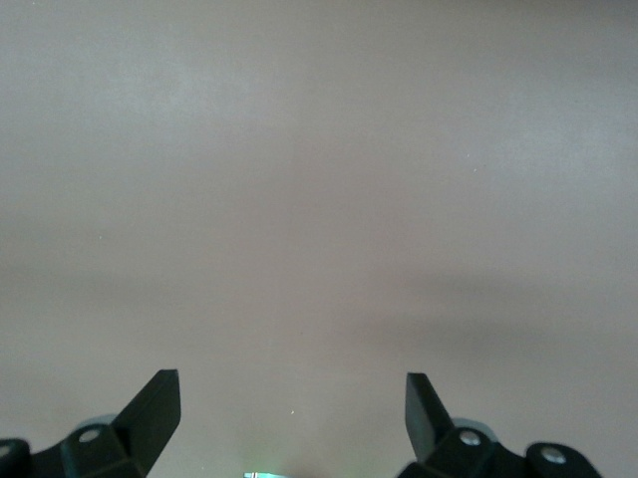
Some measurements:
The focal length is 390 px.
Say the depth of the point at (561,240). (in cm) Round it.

57

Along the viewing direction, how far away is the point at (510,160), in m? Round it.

0.56

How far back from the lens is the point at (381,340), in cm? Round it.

61

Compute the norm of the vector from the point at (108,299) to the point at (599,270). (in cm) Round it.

76

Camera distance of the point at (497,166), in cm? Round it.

56

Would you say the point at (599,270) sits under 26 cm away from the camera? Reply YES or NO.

NO.

